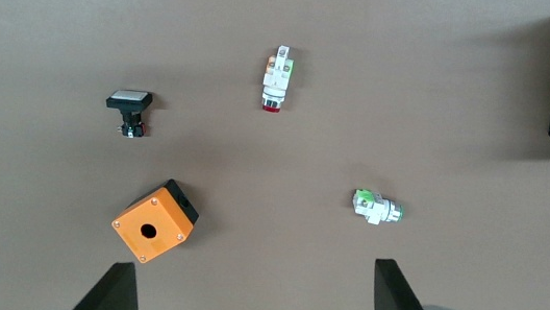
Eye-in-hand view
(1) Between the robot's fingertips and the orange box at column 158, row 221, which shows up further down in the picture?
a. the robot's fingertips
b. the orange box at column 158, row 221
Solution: a
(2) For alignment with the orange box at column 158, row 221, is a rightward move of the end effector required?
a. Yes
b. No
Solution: b
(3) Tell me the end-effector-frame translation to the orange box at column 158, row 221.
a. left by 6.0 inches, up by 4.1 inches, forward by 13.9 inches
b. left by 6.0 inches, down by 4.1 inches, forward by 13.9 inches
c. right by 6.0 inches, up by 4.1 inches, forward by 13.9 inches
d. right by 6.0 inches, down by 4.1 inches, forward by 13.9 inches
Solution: b
